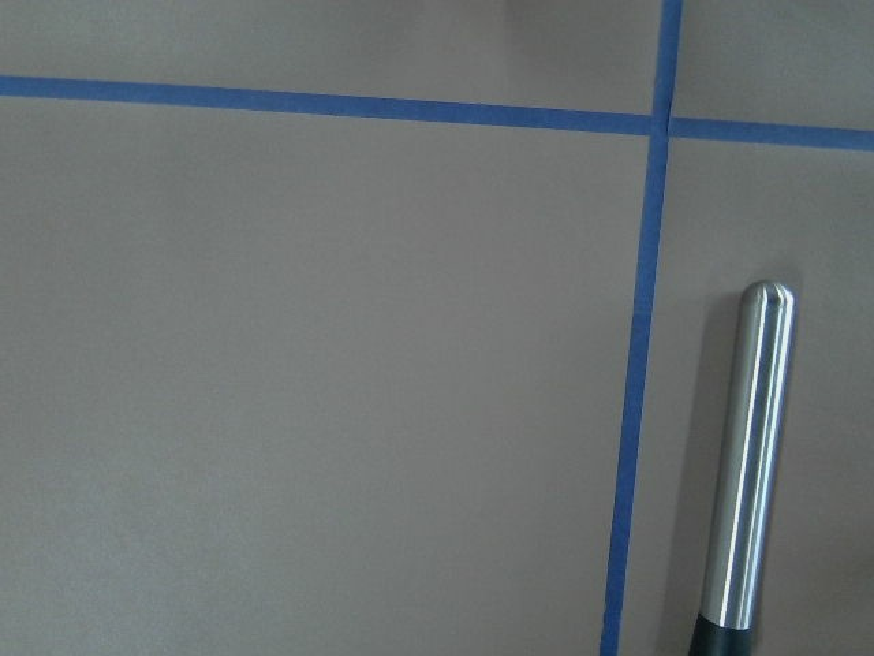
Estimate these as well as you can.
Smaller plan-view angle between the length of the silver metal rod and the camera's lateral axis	85 deg
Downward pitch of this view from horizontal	85 deg
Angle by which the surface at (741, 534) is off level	9 deg
